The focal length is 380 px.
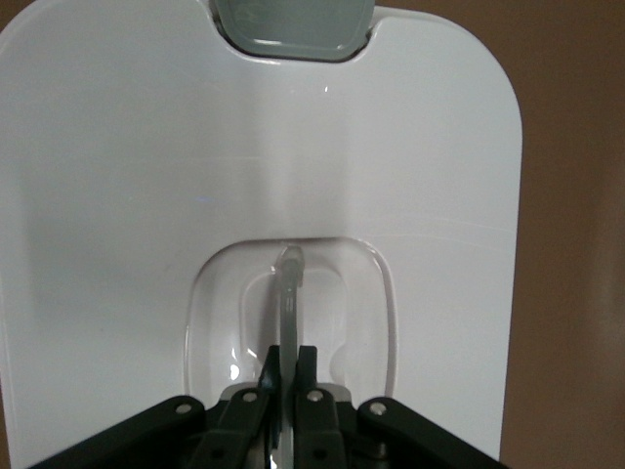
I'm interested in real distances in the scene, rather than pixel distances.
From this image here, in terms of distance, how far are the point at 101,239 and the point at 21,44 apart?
0.076 metres

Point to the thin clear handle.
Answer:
(289, 283)

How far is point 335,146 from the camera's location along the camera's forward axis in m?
0.166

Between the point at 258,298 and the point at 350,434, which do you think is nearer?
the point at 350,434

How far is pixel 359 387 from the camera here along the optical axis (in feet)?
0.626

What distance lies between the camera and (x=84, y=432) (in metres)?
0.169

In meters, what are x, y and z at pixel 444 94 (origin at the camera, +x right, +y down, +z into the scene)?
(0.059, -0.066, 0.173)

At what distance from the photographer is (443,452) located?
0.300ft

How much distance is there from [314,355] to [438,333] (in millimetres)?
74

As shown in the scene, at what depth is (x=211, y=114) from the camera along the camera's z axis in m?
0.153

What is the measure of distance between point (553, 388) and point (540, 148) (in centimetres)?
26.2

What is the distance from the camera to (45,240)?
154mm

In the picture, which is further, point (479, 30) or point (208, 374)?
point (479, 30)

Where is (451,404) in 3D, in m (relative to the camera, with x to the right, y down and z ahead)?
(0.073, 0.089, 0.202)

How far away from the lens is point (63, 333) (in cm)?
16.1

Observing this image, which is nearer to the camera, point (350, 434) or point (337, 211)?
point (350, 434)

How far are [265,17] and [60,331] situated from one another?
0.156 m

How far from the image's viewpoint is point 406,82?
166 millimetres
